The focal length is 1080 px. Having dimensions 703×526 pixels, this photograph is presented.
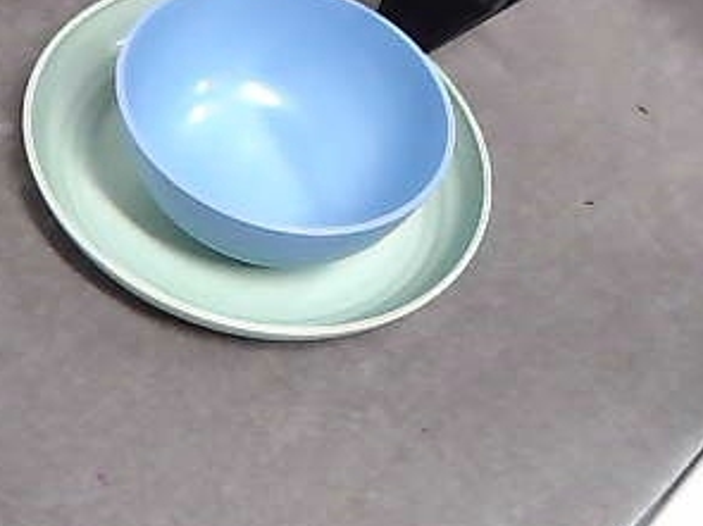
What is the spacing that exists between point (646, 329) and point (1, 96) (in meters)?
0.305

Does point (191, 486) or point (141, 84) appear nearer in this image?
point (191, 486)

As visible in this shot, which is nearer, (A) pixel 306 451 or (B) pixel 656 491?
(A) pixel 306 451

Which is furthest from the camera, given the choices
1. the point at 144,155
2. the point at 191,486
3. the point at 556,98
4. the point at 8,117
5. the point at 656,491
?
the point at 556,98

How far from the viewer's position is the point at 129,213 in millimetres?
447

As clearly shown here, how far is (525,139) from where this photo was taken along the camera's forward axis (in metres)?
0.552

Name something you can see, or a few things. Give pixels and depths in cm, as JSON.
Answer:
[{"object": "bowl", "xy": [280, 115], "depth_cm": 50.4}, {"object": "plate", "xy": [206, 270], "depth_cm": 44.0}]

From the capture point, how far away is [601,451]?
1.457 feet

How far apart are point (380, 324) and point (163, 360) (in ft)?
0.285

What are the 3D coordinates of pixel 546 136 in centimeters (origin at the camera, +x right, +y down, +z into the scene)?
(9.7, -6.2, 55.8)

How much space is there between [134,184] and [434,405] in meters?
0.157

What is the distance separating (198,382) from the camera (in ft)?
1.351

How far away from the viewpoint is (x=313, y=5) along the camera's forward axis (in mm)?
486

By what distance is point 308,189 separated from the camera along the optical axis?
484mm

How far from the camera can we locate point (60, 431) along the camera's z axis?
1.253 ft

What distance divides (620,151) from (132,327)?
0.906ft

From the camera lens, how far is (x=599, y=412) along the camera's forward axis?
45.6 centimetres

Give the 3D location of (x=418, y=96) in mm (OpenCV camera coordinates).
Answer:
(28, -71, 477)
